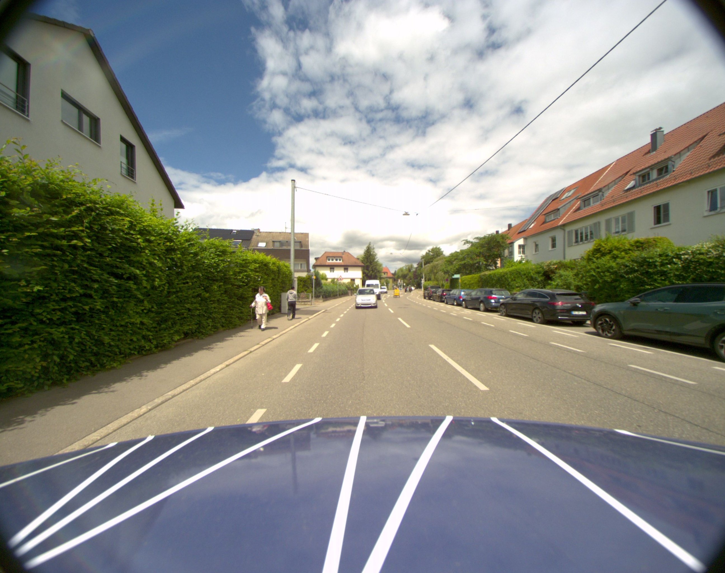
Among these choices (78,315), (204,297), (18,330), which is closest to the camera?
(18,330)

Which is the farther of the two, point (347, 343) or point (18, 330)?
point (347, 343)

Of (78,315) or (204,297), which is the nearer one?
(78,315)

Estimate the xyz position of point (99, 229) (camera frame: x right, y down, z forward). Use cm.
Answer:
(-439, -99, 423)

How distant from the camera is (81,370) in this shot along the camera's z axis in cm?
428

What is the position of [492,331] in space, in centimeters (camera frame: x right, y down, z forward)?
(465, 152, 922)

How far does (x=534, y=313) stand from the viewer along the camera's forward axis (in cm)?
1083

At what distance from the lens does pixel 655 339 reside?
630cm

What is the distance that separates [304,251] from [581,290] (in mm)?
29890

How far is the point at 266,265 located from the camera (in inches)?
483

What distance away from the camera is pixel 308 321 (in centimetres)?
1287

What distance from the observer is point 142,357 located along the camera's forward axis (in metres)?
5.30

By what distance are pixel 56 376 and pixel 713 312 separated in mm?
12168

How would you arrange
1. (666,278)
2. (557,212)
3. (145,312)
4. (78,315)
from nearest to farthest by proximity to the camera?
(78,315) < (145,312) < (666,278) < (557,212)

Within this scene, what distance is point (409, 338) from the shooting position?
8.11 m

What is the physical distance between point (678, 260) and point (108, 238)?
52.6ft

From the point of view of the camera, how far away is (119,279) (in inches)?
183

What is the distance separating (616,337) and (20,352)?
41.0ft

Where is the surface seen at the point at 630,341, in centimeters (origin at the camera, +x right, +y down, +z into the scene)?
(803, 157, 766)

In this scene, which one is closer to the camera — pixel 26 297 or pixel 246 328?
pixel 26 297

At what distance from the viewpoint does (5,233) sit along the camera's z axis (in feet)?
10.3

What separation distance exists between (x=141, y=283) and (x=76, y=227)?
1.50 m

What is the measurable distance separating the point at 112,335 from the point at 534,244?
3647 cm
